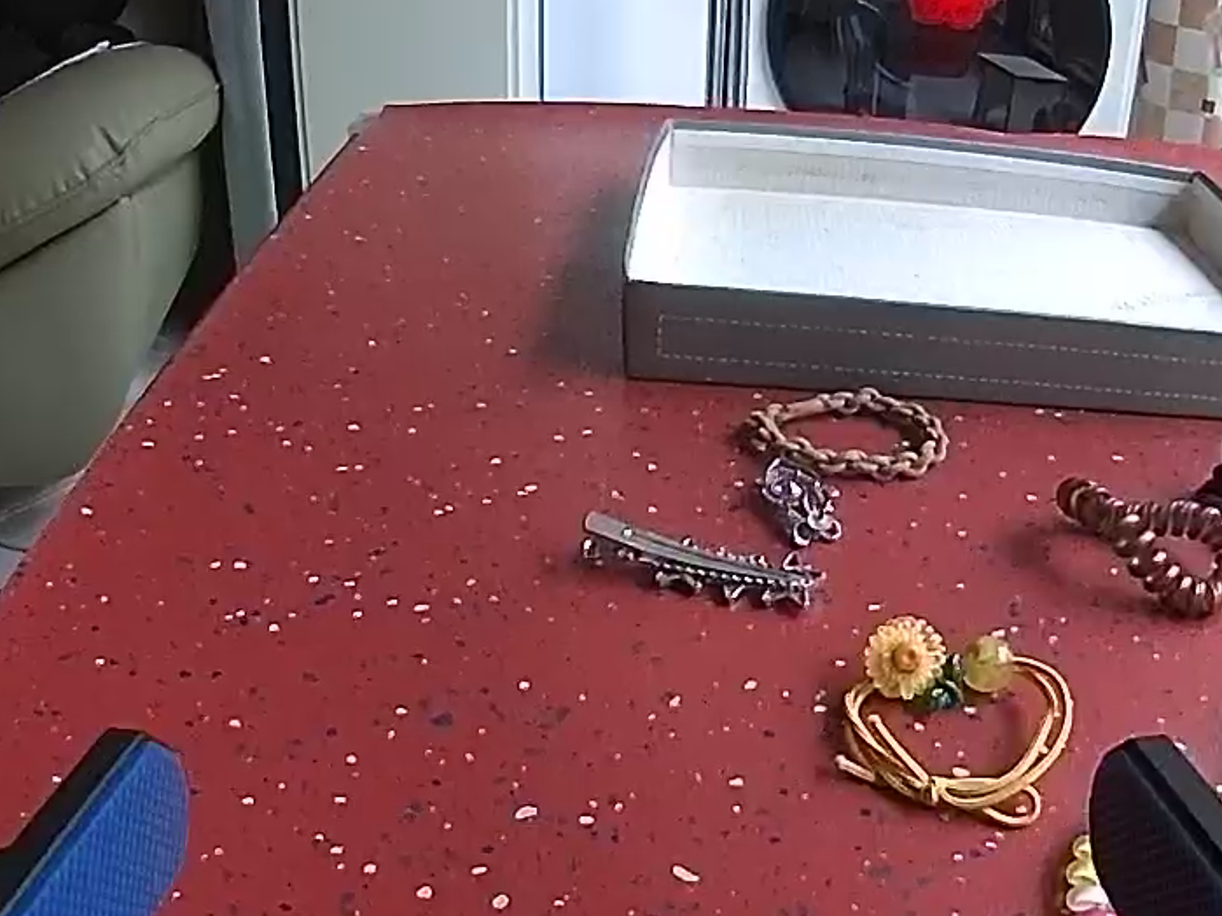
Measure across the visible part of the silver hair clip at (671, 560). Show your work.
Physical span ~ 6.3 cm
Opposite edges: (581, 536), (812, 599)
Span in the image = sqrt((812 - 581)**2 + (599 - 536)**2) = 239 px
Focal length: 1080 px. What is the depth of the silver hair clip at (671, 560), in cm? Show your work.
Depth = focal length * physical span / span in the image = 1080 * 6.3 / 239 = 28.5 cm
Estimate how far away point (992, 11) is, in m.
1.36
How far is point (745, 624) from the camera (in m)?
0.27
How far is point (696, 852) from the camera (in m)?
0.21
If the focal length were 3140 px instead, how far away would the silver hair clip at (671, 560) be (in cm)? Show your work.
Depth = focal length * physical span / span in the image = 3140 * 6.3 / 239 = 82.8 cm
